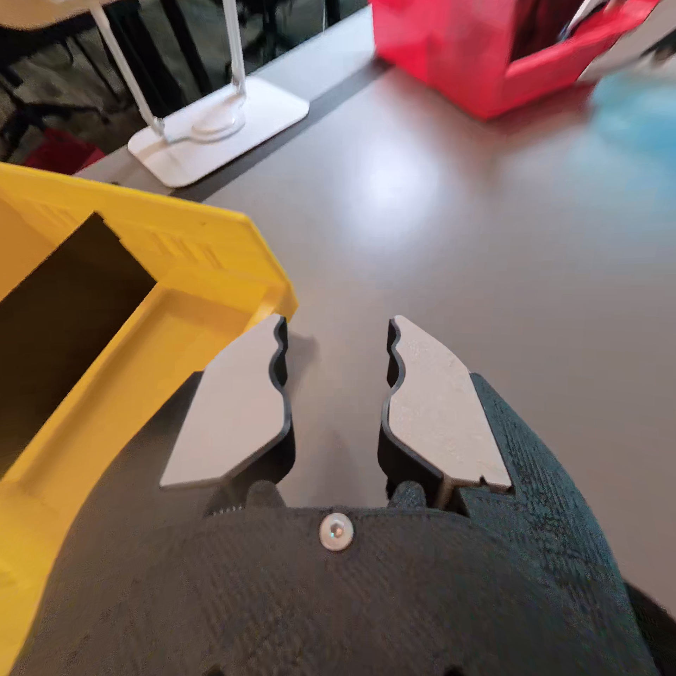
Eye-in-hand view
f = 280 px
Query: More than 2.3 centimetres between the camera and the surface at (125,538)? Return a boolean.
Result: true
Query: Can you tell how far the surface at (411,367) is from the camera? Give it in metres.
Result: Around 0.094 metres.
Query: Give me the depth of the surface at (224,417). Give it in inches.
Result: That's 3.0 inches.
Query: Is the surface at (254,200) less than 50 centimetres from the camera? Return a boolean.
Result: true
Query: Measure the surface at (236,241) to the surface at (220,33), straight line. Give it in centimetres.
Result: About 350.9 centimetres, straight-line.
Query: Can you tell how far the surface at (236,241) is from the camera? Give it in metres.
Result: Roughly 0.174 metres.
